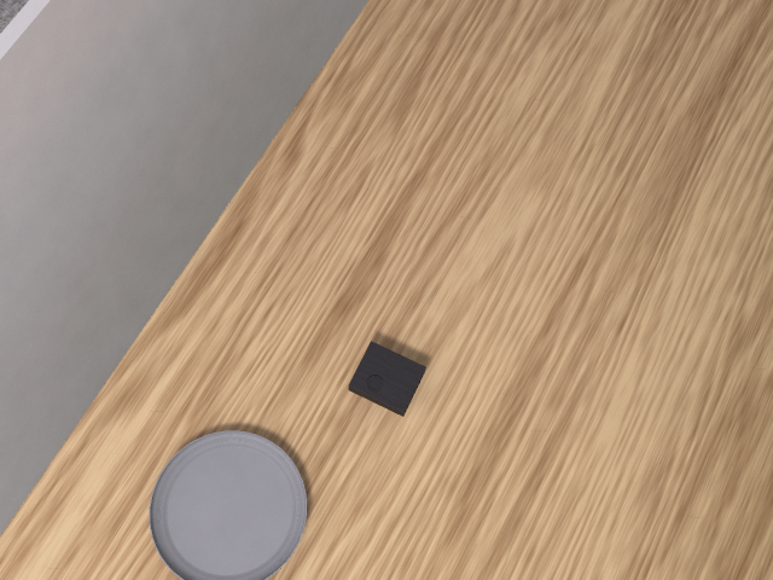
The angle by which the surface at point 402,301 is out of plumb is 90 deg.
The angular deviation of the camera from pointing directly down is 19 deg.
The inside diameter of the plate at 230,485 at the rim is 17.7 cm.
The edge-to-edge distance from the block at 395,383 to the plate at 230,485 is 10.7 cm.
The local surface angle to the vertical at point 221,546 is 90 deg.
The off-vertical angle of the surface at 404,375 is 90 deg.
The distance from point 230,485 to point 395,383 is 22.7 cm.
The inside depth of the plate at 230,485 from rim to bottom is 1.3 cm.
